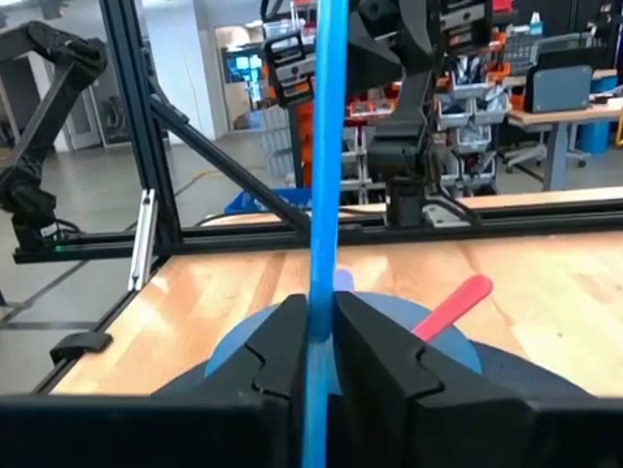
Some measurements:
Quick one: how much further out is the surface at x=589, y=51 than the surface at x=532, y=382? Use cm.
161.5 cm.
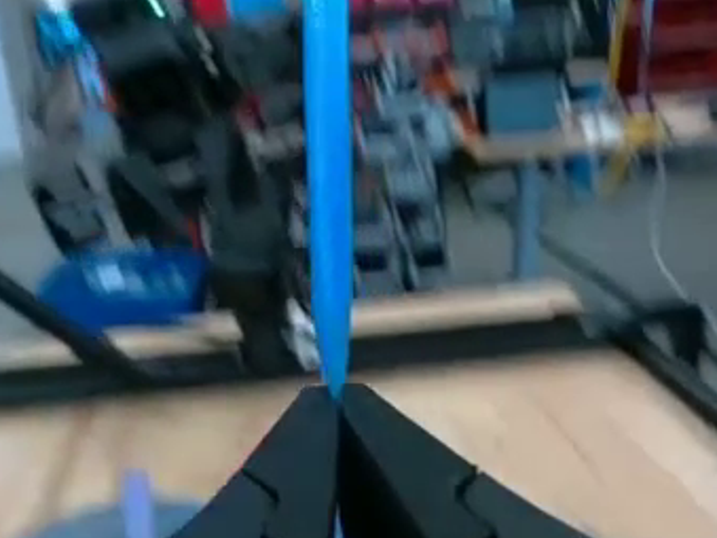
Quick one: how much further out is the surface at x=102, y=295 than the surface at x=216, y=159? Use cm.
181.2 cm.
